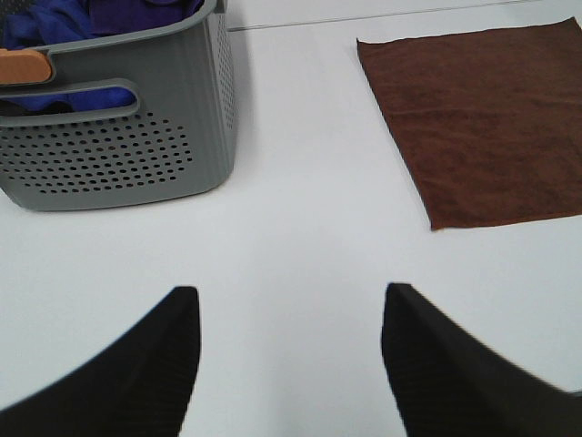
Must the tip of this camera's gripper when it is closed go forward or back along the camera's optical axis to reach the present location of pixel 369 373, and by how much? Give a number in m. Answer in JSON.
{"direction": "forward", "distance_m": 0.229}

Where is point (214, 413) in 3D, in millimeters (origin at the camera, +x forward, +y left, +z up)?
(335, 56, -159)

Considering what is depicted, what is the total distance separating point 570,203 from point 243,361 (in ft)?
1.158

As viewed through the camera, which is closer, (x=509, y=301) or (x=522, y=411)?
(x=522, y=411)

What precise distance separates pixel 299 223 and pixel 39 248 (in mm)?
252

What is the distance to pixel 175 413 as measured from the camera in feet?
0.326

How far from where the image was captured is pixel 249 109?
1.847ft

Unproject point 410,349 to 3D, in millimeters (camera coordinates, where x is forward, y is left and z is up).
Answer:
(99, -27, -33)

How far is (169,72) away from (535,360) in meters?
0.361

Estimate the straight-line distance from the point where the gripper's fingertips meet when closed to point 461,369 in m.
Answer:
0.052

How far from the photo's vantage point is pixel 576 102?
0.551 metres

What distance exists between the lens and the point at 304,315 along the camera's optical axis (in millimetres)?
383

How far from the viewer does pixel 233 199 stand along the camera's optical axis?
46.8 centimetres

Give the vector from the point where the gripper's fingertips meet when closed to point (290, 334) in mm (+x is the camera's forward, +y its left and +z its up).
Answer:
(251, -1, -81)

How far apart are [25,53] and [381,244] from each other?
326 millimetres

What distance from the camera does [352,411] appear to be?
0.333 meters

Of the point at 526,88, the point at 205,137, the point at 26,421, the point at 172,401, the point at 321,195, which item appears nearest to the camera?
the point at 26,421

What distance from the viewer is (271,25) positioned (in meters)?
0.693

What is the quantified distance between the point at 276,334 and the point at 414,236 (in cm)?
16.2

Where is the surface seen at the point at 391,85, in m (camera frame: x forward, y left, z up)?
(0.585, -0.133, 0.147)

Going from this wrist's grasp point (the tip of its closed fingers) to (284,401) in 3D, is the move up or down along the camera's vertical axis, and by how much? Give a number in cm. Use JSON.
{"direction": "down", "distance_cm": 12.0}

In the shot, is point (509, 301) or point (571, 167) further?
point (571, 167)

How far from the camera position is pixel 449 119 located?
0.537m

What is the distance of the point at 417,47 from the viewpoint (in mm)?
637

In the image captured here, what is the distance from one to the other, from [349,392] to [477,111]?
14.56 inches

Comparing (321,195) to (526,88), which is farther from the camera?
(526,88)

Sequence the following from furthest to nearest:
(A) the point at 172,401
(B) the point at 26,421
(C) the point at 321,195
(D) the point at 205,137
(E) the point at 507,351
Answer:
(C) the point at 321,195, (D) the point at 205,137, (E) the point at 507,351, (A) the point at 172,401, (B) the point at 26,421
